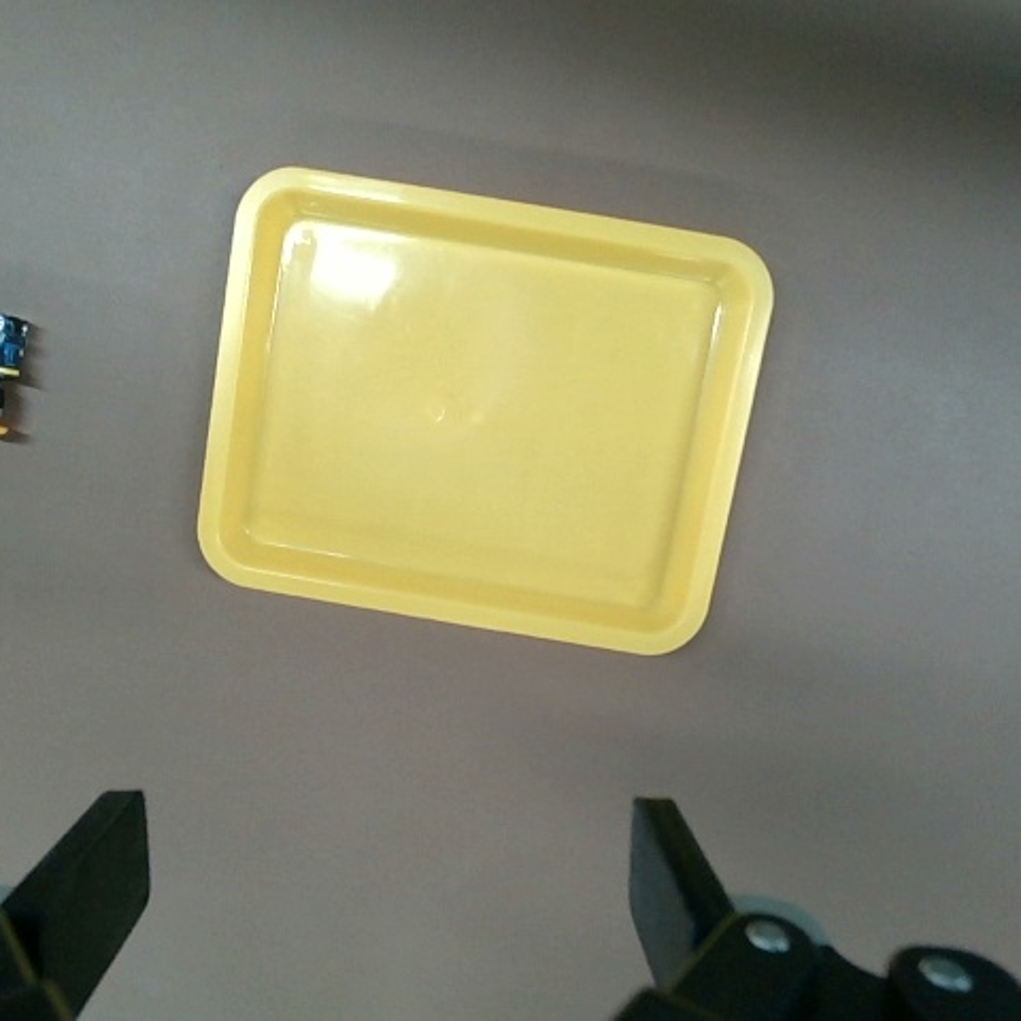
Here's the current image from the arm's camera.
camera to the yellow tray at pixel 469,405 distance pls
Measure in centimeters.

54.3cm

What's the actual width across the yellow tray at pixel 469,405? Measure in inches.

13.2in

